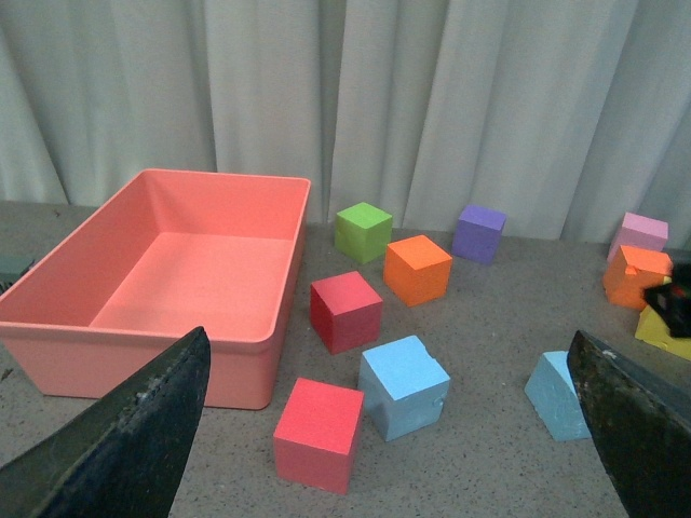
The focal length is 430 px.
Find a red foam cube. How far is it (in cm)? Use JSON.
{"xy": [347, 307], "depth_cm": 44.8}
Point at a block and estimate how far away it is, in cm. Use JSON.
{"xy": [317, 428], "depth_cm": 32.8}
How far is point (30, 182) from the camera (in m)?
0.70
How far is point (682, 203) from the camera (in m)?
0.68
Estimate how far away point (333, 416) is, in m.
0.34
